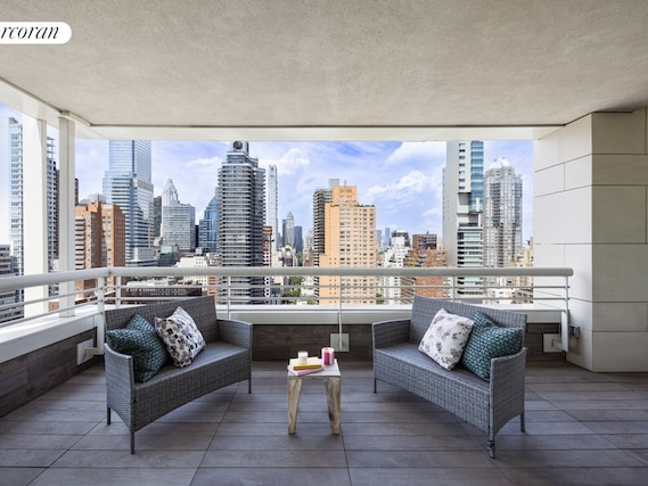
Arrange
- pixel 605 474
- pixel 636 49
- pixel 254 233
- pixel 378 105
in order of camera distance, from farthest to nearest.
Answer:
pixel 254 233 → pixel 378 105 → pixel 636 49 → pixel 605 474

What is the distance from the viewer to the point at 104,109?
10.2 ft

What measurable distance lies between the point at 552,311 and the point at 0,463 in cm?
463

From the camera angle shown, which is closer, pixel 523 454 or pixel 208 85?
pixel 523 454

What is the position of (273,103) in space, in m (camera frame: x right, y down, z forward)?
(-0.45, -1.25, 3.00)

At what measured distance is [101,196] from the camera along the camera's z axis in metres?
3.87

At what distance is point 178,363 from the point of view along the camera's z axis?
238 centimetres

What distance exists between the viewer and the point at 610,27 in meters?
2.02

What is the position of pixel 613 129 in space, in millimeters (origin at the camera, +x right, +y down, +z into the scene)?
(2780, -1098, 3365)

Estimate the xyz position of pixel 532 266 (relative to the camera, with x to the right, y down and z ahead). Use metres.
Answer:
(2.22, 0.25, 3.70)

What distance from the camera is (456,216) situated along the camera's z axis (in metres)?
4.28

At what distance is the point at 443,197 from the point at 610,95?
5.86 feet

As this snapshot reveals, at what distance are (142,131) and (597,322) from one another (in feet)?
16.6

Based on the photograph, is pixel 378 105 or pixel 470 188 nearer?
pixel 378 105

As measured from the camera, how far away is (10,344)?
2.39m

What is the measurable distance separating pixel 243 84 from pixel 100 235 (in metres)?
2.45

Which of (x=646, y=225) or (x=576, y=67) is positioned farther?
(x=646, y=225)

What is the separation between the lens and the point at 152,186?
4.18 m

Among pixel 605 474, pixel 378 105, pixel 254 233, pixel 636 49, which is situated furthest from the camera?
pixel 254 233

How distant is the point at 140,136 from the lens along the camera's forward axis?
12.5 ft

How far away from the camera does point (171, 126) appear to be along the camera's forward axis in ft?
11.6

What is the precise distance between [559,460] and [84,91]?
13.9 ft

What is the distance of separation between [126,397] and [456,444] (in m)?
2.03
